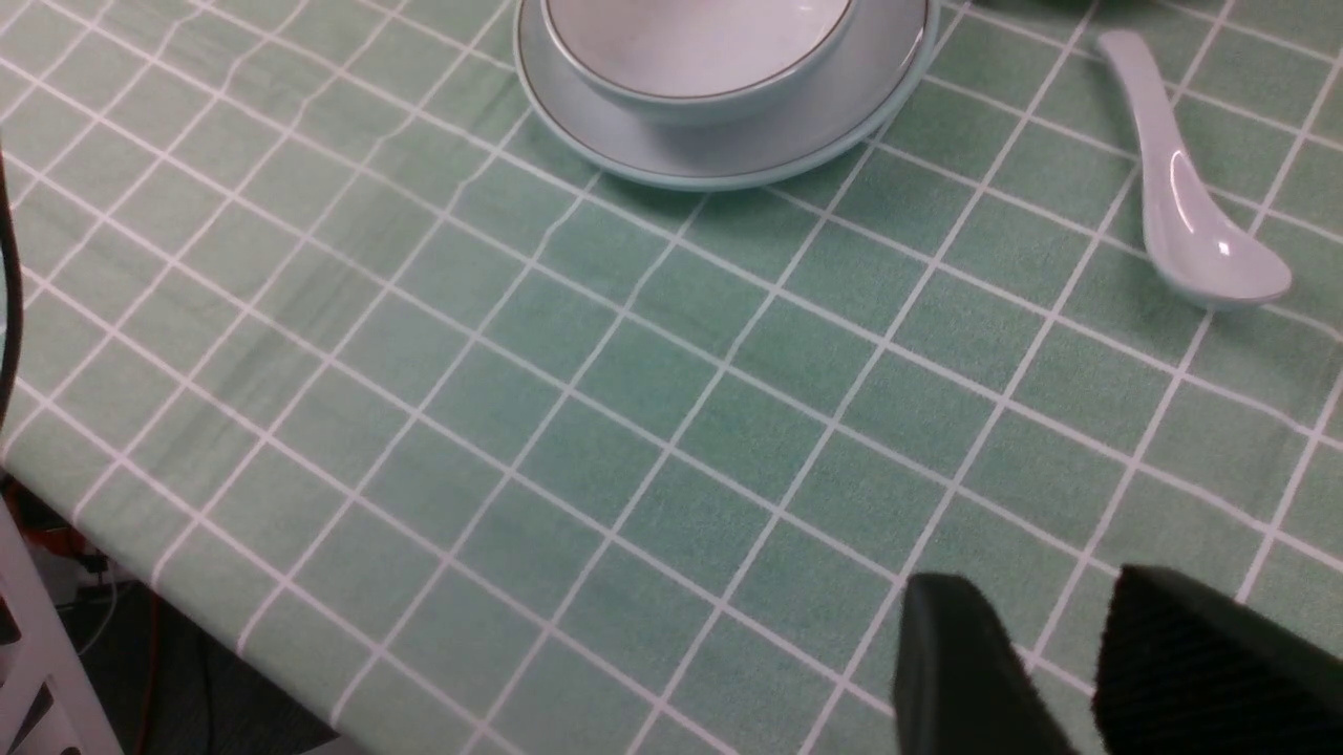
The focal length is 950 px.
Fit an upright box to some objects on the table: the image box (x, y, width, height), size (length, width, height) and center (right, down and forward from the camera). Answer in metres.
- white ceramic spoon: [1099, 30, 193, 279]; [0.136, 0.034, 0.024]; [0.188, -0.082, 0.366] m

